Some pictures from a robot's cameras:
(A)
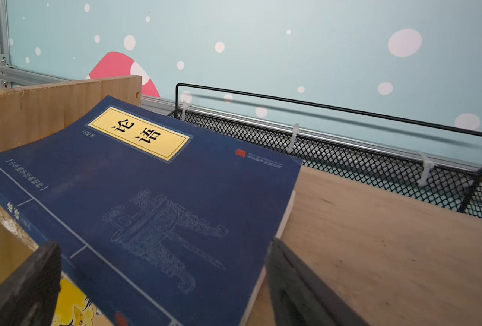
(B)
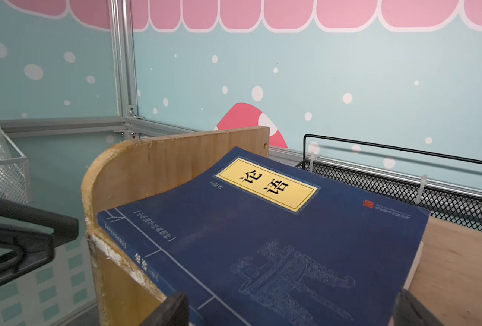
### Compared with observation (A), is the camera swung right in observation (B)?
No

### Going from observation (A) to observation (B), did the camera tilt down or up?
Up

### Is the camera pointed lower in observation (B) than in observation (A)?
No

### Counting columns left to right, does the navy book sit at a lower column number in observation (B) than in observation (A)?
No

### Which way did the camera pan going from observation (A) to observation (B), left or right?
Left

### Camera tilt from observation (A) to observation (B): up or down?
Up

